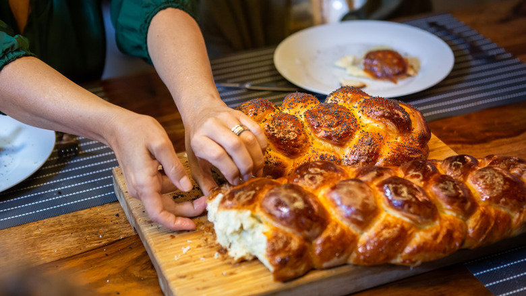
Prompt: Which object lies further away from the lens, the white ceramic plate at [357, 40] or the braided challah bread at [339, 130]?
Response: The more distant is the white ceramic plate.

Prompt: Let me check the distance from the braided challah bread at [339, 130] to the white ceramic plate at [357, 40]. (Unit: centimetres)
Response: The distance is about 42.0 cm.

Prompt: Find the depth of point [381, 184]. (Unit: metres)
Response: Close to 0.709 m.

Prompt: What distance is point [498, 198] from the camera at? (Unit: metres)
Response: 0.714 m from the camera.

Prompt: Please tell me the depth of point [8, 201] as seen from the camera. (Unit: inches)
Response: Estimated at 33.2 in.

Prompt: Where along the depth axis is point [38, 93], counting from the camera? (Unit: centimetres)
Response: It's about 77.5 cm away.

